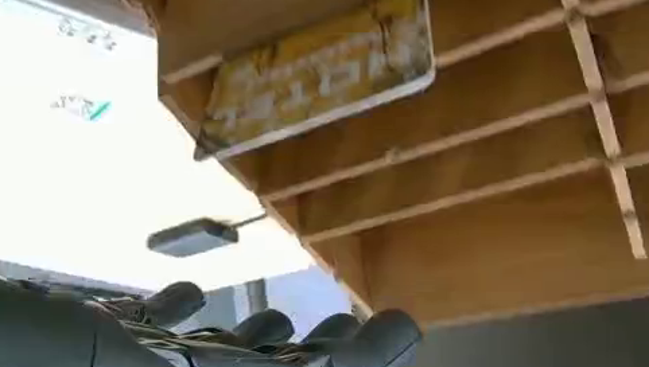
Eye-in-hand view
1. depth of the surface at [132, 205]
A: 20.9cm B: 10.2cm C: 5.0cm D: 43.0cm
D: 43.0cm
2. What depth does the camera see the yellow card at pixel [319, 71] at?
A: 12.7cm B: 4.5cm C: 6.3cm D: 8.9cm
A: 12.7cm
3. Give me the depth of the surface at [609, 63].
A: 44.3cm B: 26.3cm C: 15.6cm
C: 15.6cm
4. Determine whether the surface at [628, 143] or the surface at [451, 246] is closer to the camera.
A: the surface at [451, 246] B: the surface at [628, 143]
B: the surface at [628, 143]
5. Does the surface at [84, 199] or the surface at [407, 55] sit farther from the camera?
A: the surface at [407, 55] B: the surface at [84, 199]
B: the surface at [84, 199]
